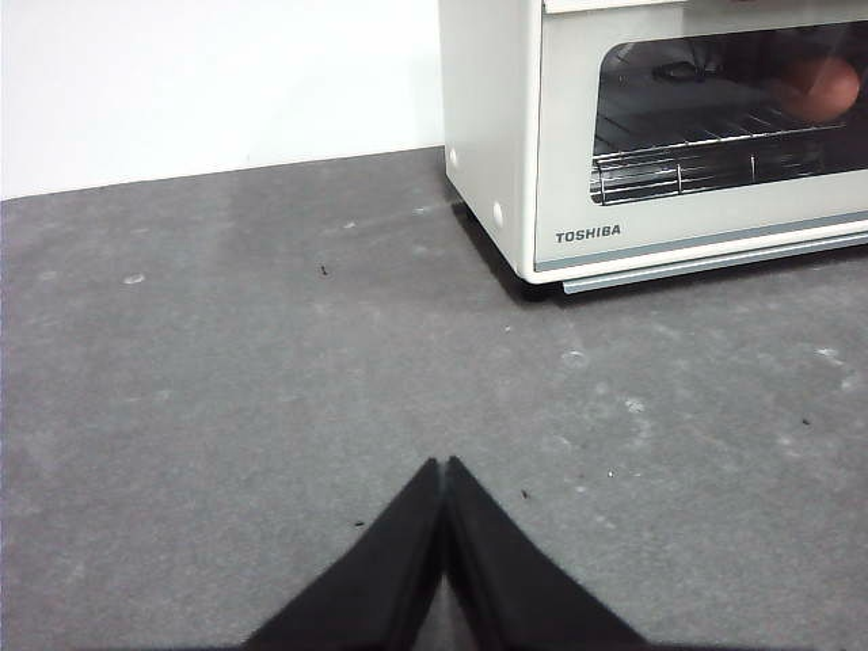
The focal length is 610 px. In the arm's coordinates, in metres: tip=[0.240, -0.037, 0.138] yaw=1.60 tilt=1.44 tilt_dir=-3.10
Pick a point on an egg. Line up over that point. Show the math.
Egg: pixel (822, 88)
Spot straight below the gripper: below the picture
Gap right in the picture ~ 0.221 m
Gap up in the picture ~ 0.285 m
Picture right, in the arm's axes = (cos(yaw), sin(yaw)) = (cos(1.60), sin(1.60)) = (-0.029, 1.000)
Picture up, in the arm's axes = (-sin(yaw), cos(yaw)) = (-1.000, -0.029)
Move = gap right * picture right + gap up * picture up = 0.221 * (-0.029, 1.000) + 0.285 * (-1.000, -0.029) = (-0.291, 0.213) m
Target = tip + move = (0.240, -0.037) + (-0.291, 0.213) = (-0.051, 0.176) m
Distance to move = sqrt((-0.291)**2 + 0.213**2) = 0.361 m
Lined up to begin with (within 0.02 m)? 0.361 >= 0.02, so no
